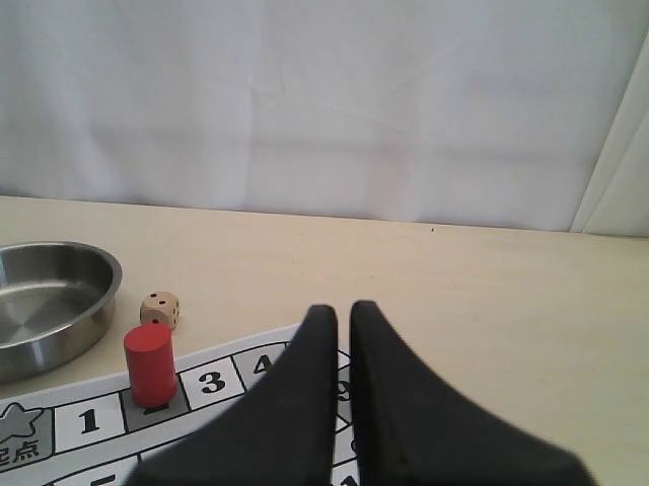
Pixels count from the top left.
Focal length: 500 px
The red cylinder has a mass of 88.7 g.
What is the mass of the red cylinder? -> 88.7 g
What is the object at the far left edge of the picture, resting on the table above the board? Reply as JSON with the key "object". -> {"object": "metal bowl"}
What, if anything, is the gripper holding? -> Nothing
Is the point at (545, 215) nearer than 30 centimetres to the camera or not? Reply YES or NO. -> NO
What depth does the camera see the die at (161, 309) at, in centimeters? -> It's about 46.2 centimetres away.
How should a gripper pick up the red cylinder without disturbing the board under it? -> Grip its sides gently and lift straight up
